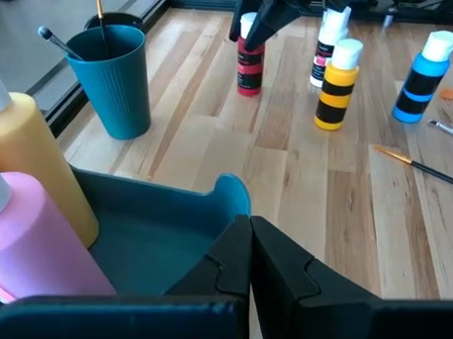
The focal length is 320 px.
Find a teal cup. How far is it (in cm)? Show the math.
Position in the image: (112, 77)
Endpoints: (81, 84), (146, 80)
Apparent size = √((146 - 81)² + (84 - 80)²) = 65 px
Physical size ≈ 6.5 cm
Distance = focal length × physical size / apparent size = 320 × 6.5 / 65 = 32.0 cm
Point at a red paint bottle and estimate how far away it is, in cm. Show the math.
Position in the image: (250, 58)
Endpoints: (238, 53), (263, 53)
Apparent size = 263 - 238 = 25 px
Physical size ≈ 3.0 cm
Distance = focal length × physical size / apparent size = 320 × 3.0 / 25 = 38.4 cm
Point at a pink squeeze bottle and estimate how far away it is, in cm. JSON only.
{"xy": [2, 237], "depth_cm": 13.4}
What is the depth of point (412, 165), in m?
0.337
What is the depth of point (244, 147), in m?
0.365
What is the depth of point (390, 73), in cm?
45.9
